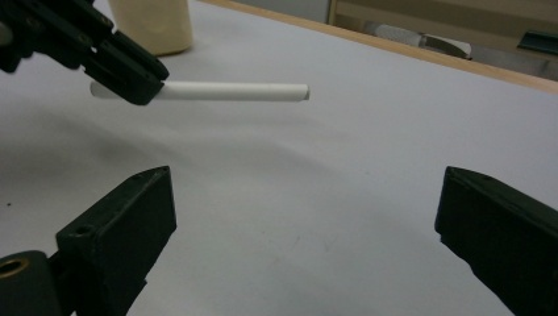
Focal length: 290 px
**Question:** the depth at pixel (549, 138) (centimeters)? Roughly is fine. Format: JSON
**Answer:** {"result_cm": 26}

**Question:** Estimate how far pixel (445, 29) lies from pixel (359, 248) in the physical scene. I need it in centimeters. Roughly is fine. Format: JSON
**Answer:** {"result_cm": 139}

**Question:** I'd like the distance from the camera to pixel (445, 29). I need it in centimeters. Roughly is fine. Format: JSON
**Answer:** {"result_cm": 123}

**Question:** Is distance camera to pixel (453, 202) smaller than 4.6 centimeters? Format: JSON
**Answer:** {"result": false}

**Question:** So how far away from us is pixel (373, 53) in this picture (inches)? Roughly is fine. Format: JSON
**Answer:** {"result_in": 15}

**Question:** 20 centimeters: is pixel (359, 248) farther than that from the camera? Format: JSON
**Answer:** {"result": false}

